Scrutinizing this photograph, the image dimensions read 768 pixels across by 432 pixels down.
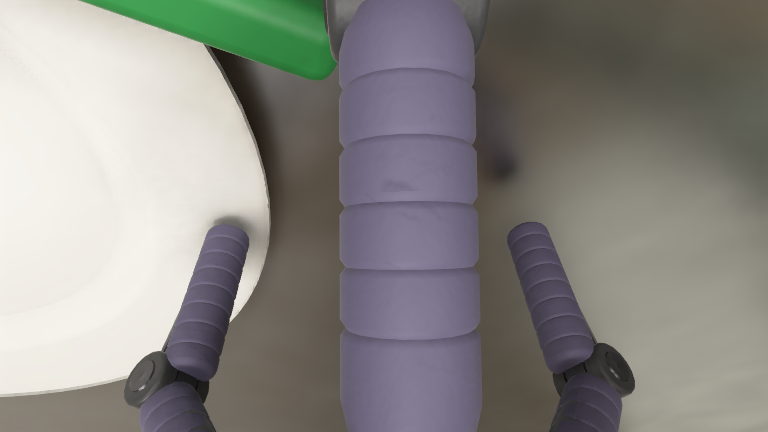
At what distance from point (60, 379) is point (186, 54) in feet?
0.619

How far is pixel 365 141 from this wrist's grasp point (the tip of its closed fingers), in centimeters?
9.0

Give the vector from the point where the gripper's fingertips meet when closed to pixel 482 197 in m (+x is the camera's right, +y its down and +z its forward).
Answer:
(0.036, 0.008, 0.030)

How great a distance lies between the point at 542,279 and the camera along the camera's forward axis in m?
0.132

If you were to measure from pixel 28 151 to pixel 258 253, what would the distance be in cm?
7.4

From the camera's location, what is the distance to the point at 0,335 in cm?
18.9

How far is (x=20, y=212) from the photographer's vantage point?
0.149m

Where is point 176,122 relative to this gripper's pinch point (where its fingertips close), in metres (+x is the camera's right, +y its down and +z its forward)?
(-0.055, -0.011, -0.010)

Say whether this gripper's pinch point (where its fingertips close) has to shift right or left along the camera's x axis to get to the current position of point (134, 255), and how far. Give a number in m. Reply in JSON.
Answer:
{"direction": "left", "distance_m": 0.091}

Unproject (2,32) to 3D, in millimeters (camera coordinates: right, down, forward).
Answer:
(-88, -42, 102)

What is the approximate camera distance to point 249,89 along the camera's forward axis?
0.127 metres

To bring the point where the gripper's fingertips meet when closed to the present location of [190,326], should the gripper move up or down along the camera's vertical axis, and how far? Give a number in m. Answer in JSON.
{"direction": "down", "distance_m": 0.044}

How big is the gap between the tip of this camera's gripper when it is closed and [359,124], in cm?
9.0

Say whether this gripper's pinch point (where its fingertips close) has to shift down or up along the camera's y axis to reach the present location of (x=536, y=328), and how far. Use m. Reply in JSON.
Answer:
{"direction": "down", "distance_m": 0.047}

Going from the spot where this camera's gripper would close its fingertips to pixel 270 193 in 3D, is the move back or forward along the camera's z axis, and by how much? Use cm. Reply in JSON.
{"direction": "forward", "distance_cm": 2.5}

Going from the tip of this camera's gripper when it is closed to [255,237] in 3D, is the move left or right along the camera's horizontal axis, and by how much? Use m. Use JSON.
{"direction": "left", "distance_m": 0.044}

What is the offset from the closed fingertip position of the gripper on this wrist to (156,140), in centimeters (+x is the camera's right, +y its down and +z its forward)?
(-6.2, -0.6, -0.6)

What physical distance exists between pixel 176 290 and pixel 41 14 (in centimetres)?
10.5

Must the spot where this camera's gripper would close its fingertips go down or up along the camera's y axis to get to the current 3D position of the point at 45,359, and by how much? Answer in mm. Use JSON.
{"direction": "down", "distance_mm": 79}

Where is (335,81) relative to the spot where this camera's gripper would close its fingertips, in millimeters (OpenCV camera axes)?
(-13, -23, -5)
